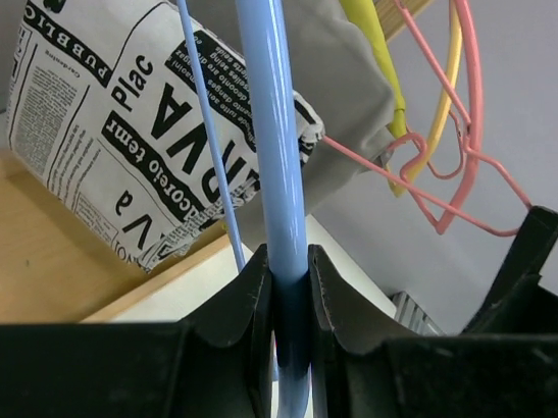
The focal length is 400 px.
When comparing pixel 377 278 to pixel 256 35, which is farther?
pixel 377 278

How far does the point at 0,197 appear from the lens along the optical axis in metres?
0.476

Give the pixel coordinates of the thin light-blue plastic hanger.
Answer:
(263, 80)

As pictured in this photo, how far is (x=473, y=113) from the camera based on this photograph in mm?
234

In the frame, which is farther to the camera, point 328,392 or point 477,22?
point 477,22

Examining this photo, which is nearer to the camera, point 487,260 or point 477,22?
point 477,22

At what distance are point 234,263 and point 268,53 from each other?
56.2 centimetres

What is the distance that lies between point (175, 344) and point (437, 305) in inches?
35.36

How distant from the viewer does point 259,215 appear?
0.368 metres

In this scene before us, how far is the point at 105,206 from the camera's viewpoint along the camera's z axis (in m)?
0.364

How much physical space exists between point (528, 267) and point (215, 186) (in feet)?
0.712

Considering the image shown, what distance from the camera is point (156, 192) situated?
12.88 inches

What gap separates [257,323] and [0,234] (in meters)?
0.492

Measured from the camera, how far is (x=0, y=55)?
19.00 inches

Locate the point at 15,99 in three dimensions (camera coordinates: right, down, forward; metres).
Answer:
(-0.233, -0.097, 0.353)

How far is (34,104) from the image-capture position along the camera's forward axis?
0.350 metres

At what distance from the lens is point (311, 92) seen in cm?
32.0

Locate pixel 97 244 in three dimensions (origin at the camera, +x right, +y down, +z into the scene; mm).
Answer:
(-235, 45, 519)
